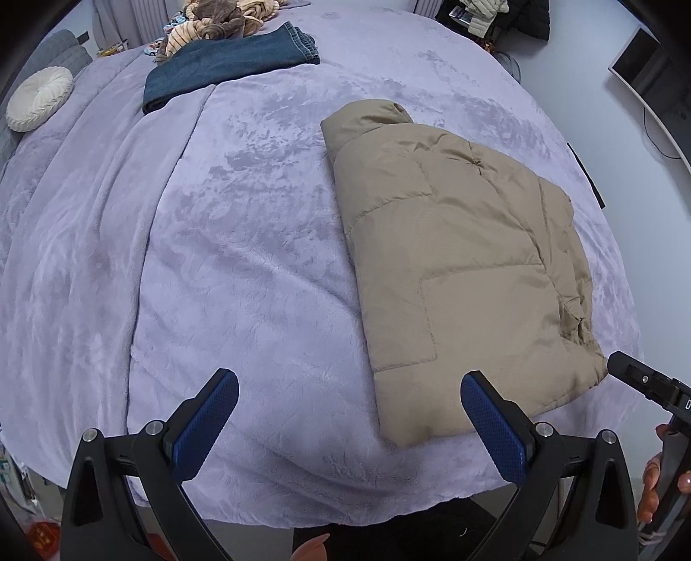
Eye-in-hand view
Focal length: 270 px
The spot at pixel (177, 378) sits 24 centimeters from the camera.
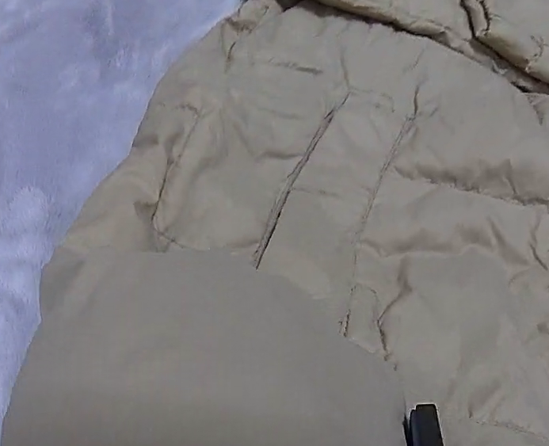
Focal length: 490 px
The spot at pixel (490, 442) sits 16 centimeters from the camera.
